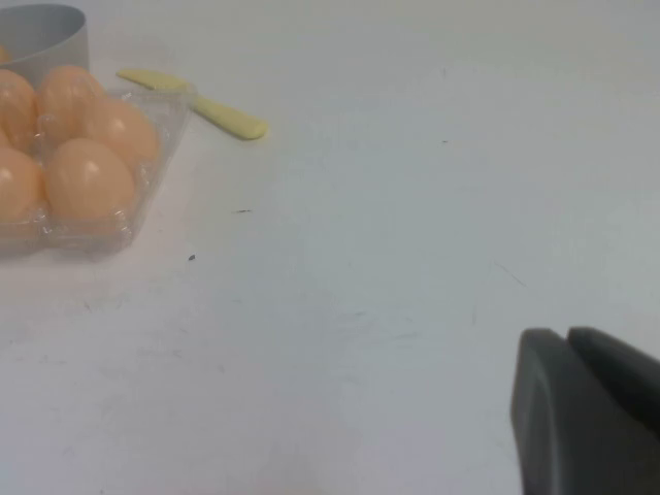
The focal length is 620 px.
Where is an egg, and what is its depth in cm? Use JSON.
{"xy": [90, 186], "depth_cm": 31.7}
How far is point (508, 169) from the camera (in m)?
0.37
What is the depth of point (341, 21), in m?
0.57
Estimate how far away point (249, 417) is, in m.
0.26
